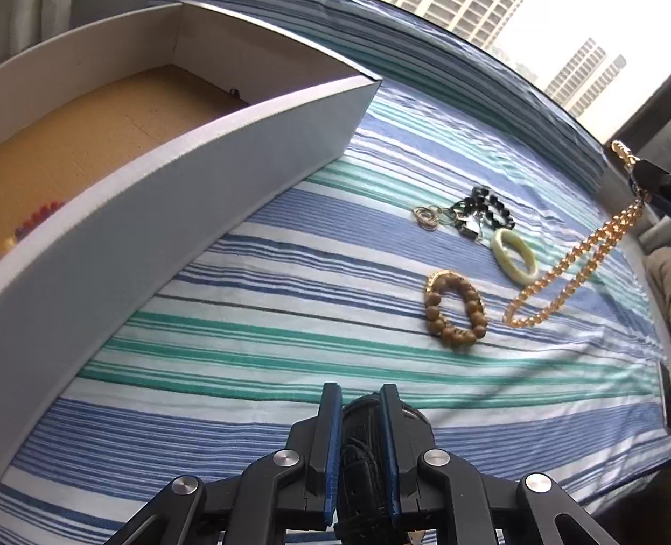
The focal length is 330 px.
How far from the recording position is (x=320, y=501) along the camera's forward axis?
6.1 centimetres

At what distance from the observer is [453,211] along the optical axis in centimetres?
36.6

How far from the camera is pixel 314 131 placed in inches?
9.85

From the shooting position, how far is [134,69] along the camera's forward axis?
12.72 inches

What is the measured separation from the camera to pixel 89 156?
0.238 metres

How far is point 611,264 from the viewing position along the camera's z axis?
545mm

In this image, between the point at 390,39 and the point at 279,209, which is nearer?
the point at 279,209

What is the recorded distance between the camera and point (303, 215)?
0.282 m

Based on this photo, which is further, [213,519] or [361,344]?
[361,344]

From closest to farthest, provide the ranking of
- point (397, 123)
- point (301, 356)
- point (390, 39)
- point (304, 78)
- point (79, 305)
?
point (79, 305) → point (301, 356) → point (304, 78) → point (397, 123) → point (390, 39)

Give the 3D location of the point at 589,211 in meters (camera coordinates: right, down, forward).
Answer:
(0.646, -0.180, 0.666)

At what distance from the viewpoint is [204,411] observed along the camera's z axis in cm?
17.1

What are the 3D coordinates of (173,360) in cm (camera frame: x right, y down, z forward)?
(-9.9, 5.1, 18.1)

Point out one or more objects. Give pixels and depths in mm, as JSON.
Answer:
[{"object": "box", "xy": [156, 190], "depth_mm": 140}]

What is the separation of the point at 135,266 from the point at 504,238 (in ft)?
1.279

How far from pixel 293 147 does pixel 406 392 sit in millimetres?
202

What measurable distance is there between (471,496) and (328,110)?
0.849 ft

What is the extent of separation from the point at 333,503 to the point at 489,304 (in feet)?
0.951
